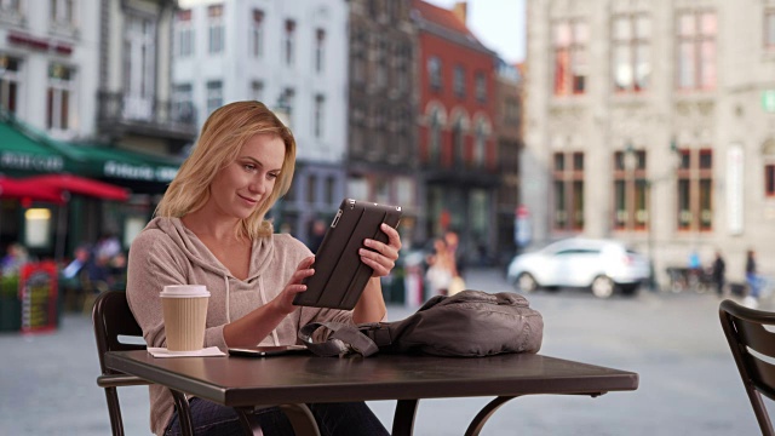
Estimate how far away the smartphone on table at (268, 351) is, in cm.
244.3
